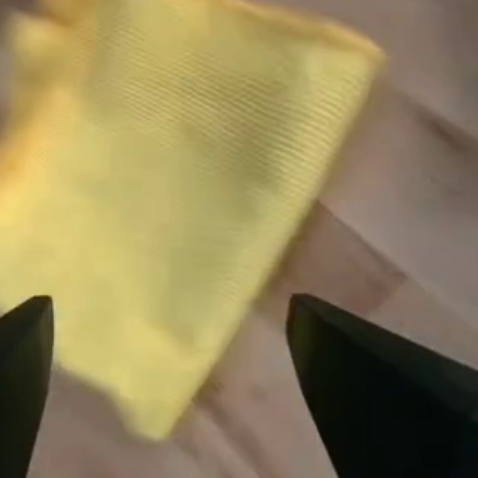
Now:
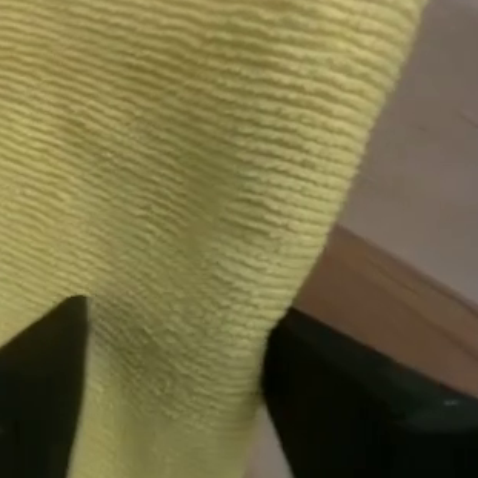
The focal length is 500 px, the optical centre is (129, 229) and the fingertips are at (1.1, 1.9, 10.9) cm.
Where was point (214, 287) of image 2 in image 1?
[244, 212]
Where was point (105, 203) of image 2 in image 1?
[195, 163]
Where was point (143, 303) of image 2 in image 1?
[205, 219]
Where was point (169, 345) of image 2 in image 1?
[215, 244]
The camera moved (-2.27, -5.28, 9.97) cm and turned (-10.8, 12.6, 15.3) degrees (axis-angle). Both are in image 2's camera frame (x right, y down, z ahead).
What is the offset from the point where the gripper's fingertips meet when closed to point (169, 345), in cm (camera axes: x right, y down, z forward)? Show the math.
Same point in image 1: (215, 244)
Lens distortion: small
With the camera's turn undone = (215, 244) rotated by (10.8, -12.6, -15.3) degrees = (94, 142)
Parallax in y = 142 - 345 = -203 px
Pixels from centre = 142 - 229 = -87 px
Depth = (focal length * move down - pixels from centre * move ahead) / parallax = (500 * (-5.28) - (-87) * 9.97) / (-203) = (-2640 - (-867.39)) / (-203) = -1772.61 / (-203) = 8.7 cm
Right of the camera = (x - centre x) * depth / focal length = (169 - 129) * 8.7 / 500 = 0.7 cm
Down from the camera = (y - centre y) * depth / focal length = (345 - 229) * 8.7 / 500 = 2.0 cm
From the fingertips = (right, down, depth) - fingertips = (0.7, 2.0, 8.7) - (1.1, 1.9, 10.9) = (-0.4, 0.1, -2.2) cm
If I closed now, would that point be between the fingertips? yes
